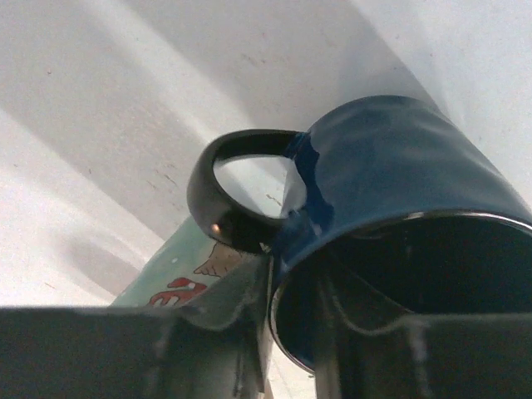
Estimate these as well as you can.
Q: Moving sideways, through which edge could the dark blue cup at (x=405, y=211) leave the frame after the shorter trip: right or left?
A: right
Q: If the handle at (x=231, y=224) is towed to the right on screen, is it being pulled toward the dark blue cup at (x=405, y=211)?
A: yes
